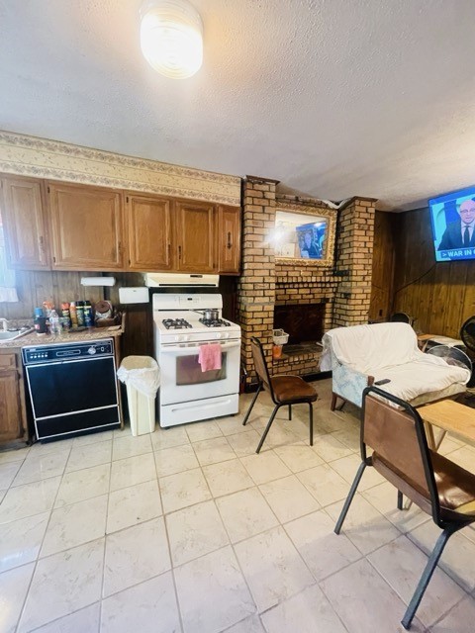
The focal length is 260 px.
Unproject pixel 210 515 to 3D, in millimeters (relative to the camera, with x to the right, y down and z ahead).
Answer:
(-165, 1209, 1604)

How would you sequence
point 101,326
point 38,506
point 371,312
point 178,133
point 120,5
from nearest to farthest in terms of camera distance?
point 120,5
point 38,506
point 178,133
point 101,326
point 371,312

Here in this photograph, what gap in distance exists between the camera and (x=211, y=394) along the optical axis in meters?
2.57

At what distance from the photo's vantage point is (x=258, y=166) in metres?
2.65

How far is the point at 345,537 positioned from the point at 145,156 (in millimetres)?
3281

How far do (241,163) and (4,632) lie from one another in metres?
3.31

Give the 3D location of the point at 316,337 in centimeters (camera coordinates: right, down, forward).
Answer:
(121, 33, 406)

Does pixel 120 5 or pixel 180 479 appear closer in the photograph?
pixel 120 5

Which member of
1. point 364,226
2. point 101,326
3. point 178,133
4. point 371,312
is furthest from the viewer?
point 371,312

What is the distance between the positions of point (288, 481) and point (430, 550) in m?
0.82

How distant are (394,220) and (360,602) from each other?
4688mm

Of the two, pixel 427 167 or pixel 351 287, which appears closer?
pixel 427 167

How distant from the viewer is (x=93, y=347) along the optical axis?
226 centimetres

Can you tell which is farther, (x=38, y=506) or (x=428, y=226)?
(x=428, y=226)

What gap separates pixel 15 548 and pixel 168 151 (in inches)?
116

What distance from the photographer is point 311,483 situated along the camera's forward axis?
1874 millimetres

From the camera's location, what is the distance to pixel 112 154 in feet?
8.02

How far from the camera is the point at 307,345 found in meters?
3.89

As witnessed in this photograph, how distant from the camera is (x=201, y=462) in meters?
2.06

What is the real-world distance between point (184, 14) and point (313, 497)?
264 centimetres

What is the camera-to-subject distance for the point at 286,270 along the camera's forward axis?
138 inches

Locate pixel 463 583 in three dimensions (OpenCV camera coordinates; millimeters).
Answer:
(1078, 1271, 1261)

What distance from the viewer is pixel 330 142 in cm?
217
